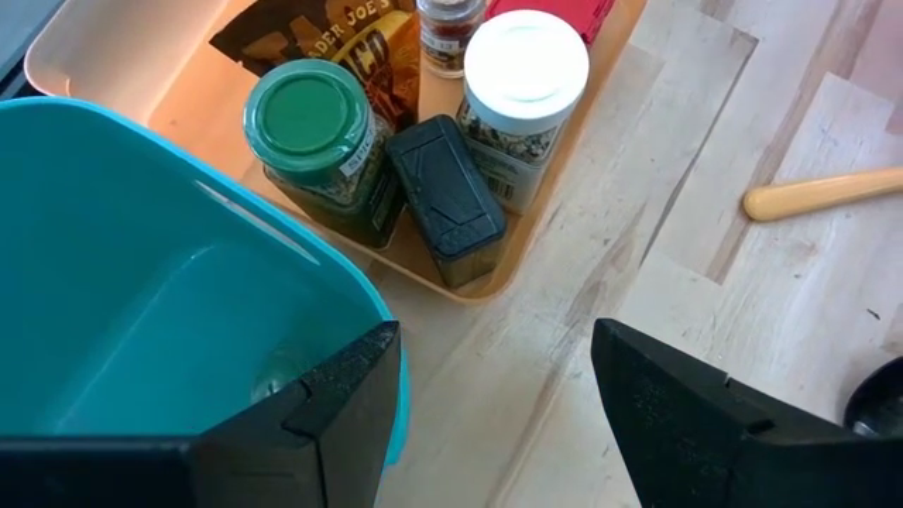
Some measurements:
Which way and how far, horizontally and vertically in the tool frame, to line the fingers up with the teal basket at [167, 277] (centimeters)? 17.4 cm left; 4.2 cm down
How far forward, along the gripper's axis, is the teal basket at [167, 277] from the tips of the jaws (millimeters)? 140 mm
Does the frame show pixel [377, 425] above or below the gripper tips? Below
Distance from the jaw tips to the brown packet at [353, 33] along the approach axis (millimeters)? 112 mm
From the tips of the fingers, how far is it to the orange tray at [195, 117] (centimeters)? 26.3 cm
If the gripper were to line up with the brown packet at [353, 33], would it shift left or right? Left
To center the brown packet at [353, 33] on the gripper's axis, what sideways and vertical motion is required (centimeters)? 5.3 cm left; 7.9 cm up
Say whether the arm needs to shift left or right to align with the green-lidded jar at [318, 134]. Left
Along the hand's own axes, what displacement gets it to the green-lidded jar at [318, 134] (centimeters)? 5.8 cm left; 4.2 cm up; 6.6 cm forward
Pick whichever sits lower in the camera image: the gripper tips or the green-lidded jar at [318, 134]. The gripper tips
